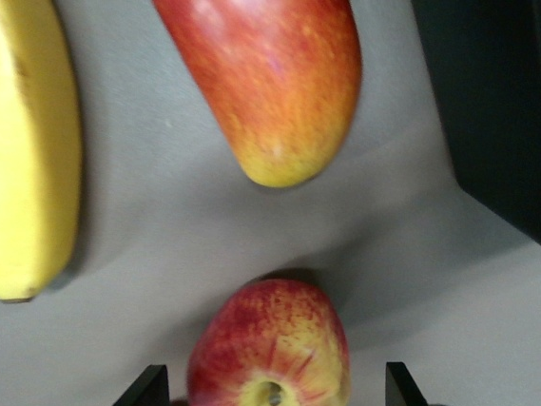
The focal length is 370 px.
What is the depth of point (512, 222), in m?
0.134
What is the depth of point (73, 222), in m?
0.164
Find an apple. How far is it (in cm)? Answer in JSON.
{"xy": [269, 376], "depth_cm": 14.3}
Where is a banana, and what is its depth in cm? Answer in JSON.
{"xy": [33, 153], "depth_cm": 13.8}
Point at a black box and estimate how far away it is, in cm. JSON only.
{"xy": [528, 125], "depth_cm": 9.9}
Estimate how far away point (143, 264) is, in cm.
18.6
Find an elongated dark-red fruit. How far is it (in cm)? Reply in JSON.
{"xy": [272, 86], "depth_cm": 11.5}
